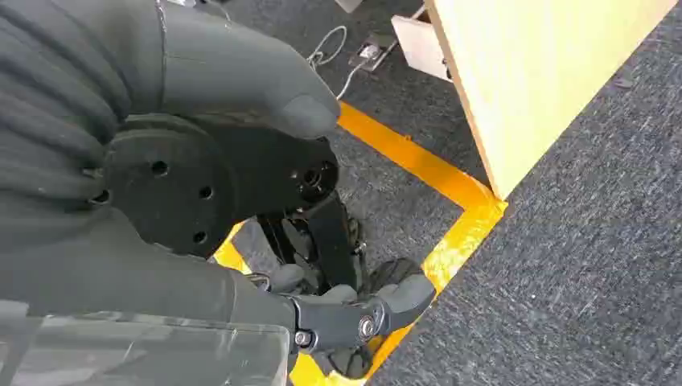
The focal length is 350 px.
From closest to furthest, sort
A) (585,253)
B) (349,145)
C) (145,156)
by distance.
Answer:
1. (145,156)
2. (585,253)
3. (349,145)

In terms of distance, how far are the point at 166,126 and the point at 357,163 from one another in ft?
2.704

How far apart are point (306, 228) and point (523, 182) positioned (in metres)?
0.552

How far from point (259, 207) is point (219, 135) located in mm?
91

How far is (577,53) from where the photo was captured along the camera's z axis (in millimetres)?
607

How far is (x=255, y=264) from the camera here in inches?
39.72

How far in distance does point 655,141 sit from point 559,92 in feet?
0.822

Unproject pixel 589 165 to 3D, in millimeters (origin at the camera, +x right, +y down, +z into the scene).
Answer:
(522, -63, 725)

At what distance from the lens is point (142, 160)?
201 millimetres

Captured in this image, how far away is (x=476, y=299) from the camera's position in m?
0.701

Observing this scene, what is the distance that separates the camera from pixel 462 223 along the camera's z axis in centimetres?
78.8

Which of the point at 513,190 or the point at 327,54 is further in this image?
the point at 327,54

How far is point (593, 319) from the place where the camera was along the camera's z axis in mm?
605

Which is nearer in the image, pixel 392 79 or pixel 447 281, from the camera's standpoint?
pixel 447 281

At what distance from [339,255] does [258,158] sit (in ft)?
0.778

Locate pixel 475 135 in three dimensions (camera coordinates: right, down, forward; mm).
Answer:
(202, -90, 524)

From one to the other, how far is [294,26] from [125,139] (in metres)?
1.614

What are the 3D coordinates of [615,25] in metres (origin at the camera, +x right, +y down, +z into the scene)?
(0.529, -0.328, 0.665)

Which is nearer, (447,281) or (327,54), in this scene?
(447,281)

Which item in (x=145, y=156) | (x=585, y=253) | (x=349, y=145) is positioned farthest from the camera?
(x=349, y=145)

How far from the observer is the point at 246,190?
31.9 centimetres

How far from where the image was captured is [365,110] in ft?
3.640

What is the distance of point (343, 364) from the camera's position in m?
0.747
